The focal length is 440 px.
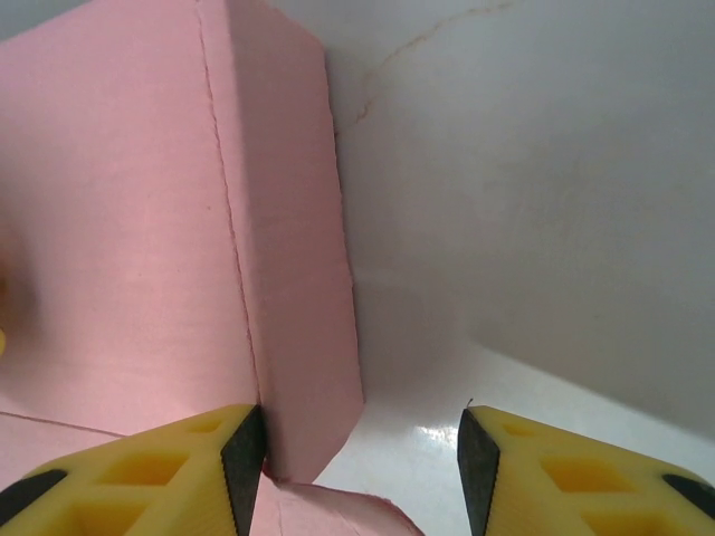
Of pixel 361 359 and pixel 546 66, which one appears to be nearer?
pixel 546 66

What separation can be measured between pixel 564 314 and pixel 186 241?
8.6 cm

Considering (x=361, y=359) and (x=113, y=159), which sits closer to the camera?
(x=113, y=159)

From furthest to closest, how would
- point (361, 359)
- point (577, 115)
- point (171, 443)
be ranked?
point (361, 359) → point (577, 115) → point (171, 443)

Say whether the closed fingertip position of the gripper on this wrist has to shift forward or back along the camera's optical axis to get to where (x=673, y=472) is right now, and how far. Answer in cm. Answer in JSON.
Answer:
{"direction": "back", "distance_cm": 3.0}

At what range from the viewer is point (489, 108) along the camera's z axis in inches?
3.93

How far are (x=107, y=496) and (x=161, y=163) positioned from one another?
6.2 centimetres

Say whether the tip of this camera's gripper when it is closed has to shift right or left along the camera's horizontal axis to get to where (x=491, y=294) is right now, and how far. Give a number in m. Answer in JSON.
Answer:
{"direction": "right", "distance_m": 0.032}

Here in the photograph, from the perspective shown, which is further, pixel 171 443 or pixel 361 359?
pixel 361 359

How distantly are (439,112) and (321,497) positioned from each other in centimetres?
9.3

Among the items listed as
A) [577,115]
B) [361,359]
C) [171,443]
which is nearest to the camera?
[171,443]

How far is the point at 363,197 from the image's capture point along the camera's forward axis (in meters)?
0.117

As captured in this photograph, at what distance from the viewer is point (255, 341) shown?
89mm

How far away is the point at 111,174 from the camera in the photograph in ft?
0.320

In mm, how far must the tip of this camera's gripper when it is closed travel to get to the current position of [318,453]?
17

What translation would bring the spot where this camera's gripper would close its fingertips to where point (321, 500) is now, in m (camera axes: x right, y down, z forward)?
(-0.009, 0.019, 0.004)

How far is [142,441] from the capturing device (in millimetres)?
72

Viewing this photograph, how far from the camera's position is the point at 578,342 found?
0.333ft

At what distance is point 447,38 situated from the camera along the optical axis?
10.1 cm

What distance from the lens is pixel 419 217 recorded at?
0.365ft

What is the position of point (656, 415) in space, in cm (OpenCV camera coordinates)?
(6.8, 3.3, 9.7)

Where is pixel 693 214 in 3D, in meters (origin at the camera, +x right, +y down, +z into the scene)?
(0.068, -0.011, 0.088)

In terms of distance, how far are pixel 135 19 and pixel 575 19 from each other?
0.089 meters

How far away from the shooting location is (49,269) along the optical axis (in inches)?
4.52

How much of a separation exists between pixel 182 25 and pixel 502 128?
0.070 m

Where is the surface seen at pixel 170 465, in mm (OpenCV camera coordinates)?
(-30, 32, 72)

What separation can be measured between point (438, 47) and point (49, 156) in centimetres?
9.7
